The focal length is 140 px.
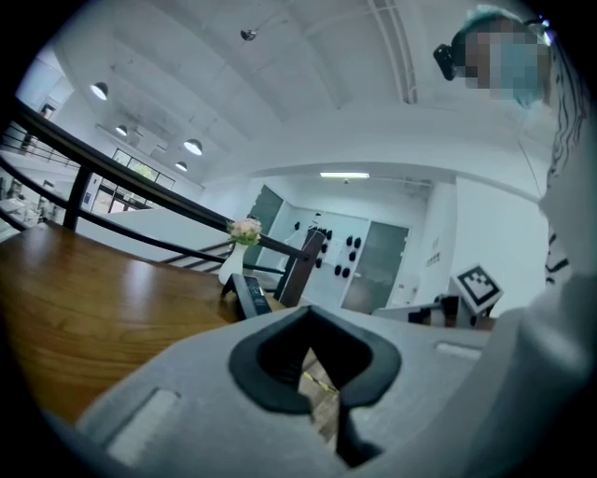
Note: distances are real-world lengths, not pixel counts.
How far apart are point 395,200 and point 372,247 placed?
4.732ft

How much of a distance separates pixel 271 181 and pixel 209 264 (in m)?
3.107

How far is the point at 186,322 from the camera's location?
296 mm

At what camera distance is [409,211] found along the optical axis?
3070 mm

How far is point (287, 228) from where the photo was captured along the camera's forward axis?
4.872 metres

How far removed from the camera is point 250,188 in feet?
12.481

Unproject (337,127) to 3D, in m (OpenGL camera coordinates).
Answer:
(0.602, 1.927, -2.046)

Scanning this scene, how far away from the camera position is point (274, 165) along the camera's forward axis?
2666 millimetres

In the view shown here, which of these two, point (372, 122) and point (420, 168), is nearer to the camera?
point (420, 168)

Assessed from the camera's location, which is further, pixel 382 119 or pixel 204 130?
pixel 204 130

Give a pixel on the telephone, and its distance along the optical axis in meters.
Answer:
(250,294), 0.522 meters

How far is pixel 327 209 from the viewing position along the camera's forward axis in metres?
4.276

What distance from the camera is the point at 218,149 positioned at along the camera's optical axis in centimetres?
432.9

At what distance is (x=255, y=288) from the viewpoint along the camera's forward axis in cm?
57.3

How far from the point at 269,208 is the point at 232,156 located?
8.136 feet

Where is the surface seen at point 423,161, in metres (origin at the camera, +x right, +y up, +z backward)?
(1.292, 0.828, -1.124)

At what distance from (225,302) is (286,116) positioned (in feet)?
14.301

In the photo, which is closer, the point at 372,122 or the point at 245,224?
the point at 245,224
